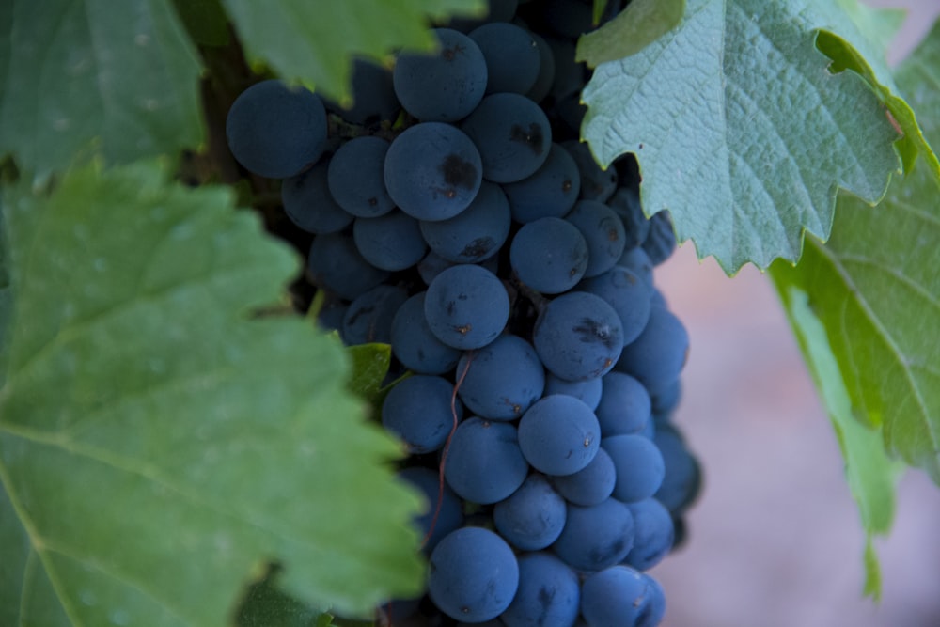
How much distance lies between the green grape leaf seen at 848,431 and the blue grape seen at 276,129, point to point?

121 millimeters

Which one's further back, the blue grape seen at 276,129 or the green grape leaf seen at 848,431?

the green grape leaf

open gripper how much for the blue grape seen at 276,129?

14 millimeters

